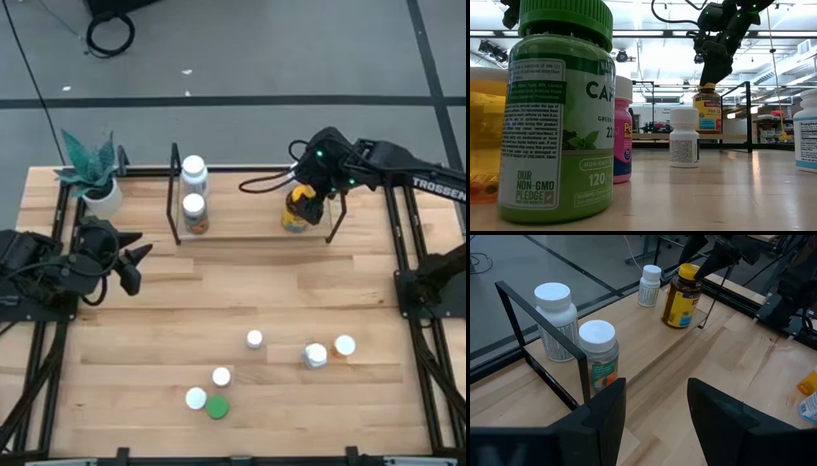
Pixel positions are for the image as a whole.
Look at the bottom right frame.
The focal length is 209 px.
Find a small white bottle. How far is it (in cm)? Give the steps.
Position in the image: (649, 284)
Edge pixels: (646, 307), (652, 264)
Span in the image = sqrt((652 - 646)^2 + (307 - 264)^2) = 43 px
Real span ≈ 10.4 cm
Depth = focal length * real span / span in the image = 209 * 10.4 / 43 = 50.5 cm
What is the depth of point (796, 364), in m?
0.544
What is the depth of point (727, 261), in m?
0.378
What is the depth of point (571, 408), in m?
0.367
